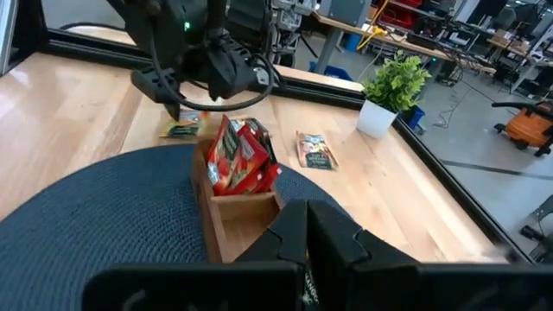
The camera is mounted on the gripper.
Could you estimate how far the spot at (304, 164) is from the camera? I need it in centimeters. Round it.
44 cm.
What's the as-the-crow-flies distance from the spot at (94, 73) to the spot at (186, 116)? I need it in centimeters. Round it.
18 cm.
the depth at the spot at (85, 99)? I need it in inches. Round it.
16 in.
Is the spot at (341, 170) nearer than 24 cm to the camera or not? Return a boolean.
False
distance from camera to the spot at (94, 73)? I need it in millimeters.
470 mm.
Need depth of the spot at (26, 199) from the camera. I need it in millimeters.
267 mm.
